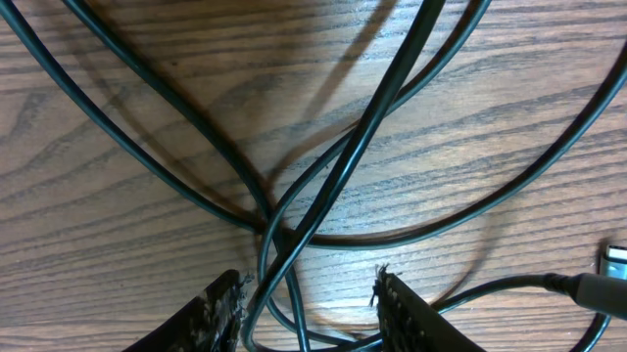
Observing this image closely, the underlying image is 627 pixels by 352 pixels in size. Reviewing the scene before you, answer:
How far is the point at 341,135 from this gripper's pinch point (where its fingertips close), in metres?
0.058

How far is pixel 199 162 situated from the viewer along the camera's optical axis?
127 millimetres

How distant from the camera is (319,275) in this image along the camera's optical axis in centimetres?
15.9

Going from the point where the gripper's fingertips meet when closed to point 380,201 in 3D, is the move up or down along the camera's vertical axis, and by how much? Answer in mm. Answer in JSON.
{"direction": "up", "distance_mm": 23}

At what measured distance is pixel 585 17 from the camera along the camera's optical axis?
10.4 centimetres

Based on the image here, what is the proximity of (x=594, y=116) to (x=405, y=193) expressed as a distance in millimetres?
75

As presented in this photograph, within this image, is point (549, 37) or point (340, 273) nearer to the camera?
point (549, 37)

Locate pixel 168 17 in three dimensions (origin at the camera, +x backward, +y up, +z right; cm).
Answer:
(-10.2, 5.2, -4.7)

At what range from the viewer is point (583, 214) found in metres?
0.144

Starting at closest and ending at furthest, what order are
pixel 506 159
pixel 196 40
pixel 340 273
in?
1. pixel 196 40
2. pixel 506 159
3. pixel 340 273

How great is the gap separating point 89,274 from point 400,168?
0.515 feet

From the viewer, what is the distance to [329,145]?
0.409 feet

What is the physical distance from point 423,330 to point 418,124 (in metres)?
0.080

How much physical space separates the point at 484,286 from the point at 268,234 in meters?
0.116

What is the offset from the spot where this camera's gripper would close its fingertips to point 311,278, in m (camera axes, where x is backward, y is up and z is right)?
(-0.064, -0.017, -0.001)

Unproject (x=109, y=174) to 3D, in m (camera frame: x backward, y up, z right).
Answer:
(-0.129, 0.001, -0.084)

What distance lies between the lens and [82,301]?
0.542 ft

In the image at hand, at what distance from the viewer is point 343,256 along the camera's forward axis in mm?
153

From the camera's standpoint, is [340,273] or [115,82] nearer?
[115,82]

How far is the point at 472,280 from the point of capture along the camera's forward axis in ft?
0.534

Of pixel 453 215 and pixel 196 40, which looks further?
pixel 453 215

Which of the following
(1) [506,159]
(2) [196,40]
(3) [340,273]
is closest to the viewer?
(2) [196,40]

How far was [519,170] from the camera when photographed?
0.432 feet

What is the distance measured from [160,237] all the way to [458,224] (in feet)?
0.442

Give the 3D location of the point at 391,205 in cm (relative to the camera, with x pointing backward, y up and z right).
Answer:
(-13.9, -1.3, 3.3)

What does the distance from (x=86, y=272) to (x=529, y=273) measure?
8.76 inches

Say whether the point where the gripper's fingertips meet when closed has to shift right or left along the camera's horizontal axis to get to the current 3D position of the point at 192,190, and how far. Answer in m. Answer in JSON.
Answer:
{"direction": "left", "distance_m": 0.049}
